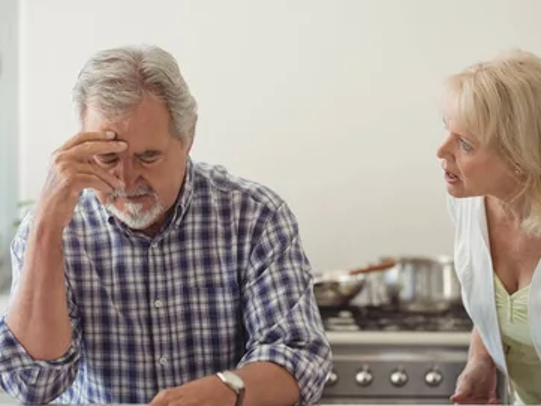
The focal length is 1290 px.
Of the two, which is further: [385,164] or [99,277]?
[385,164]

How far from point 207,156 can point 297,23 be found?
487 mm

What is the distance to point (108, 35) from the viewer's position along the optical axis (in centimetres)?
388

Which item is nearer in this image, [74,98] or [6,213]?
[74,98]

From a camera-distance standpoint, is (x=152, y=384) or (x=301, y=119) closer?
(x=152, y=384)

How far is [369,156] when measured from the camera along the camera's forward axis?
12.9ft

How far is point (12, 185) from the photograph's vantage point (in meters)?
4.03

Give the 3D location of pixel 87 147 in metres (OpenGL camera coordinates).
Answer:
(-0.31, 0.09, -2.18)

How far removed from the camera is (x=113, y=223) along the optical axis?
7.79 feet

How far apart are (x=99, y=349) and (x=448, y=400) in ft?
4.29

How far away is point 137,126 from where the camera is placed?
2.23 metres

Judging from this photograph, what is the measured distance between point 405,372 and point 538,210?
104 cm

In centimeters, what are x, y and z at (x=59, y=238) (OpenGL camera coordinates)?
(-36, -6, -221)

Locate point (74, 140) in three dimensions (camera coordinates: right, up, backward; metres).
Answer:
(-0.33, 0.11, -2.19)

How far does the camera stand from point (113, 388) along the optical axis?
2370 mm

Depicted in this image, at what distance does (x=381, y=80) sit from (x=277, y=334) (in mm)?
1781

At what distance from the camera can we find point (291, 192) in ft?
12.9

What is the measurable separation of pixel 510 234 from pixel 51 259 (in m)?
0.94

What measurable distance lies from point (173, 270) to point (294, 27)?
5.46ft

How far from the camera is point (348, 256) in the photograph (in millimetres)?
3948

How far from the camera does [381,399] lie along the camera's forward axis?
337cm
